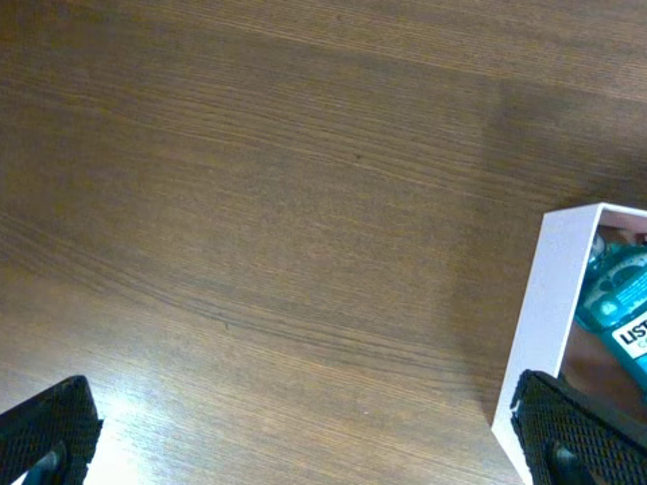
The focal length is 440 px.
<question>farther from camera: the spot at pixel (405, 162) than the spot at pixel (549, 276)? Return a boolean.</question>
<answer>true</answer>
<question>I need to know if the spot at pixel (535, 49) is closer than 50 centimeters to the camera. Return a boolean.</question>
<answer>true</answer>
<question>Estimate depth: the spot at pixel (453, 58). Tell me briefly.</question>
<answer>That's 38.4 centimeters.</answer>
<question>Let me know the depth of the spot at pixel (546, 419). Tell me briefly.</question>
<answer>Around 8.5 centimeters.</answer>
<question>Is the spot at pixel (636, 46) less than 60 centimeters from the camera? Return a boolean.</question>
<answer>true</answer>
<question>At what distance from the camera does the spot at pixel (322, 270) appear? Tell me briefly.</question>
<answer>39.5 centimeters or so.</answer>
